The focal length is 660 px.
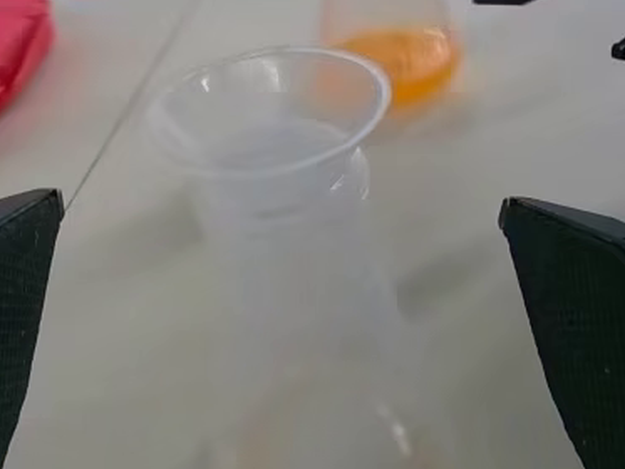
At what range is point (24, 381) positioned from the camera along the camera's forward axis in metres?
0.081

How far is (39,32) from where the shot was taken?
1.739 ft

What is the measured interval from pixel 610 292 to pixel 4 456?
0.071 meters

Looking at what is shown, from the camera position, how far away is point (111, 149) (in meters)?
0.438

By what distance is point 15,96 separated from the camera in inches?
21.05

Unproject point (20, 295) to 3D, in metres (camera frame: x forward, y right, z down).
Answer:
(0.079, -0.036, 0.008)

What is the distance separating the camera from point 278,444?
0.251 metres

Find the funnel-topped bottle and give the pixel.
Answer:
[287, 322]

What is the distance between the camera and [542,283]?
95 millimetres

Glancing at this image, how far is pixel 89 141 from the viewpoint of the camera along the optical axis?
0.452 m

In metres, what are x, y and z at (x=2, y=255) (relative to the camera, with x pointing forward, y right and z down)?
(0.073, -0.035, 0.003)

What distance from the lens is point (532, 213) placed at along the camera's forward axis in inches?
3.89
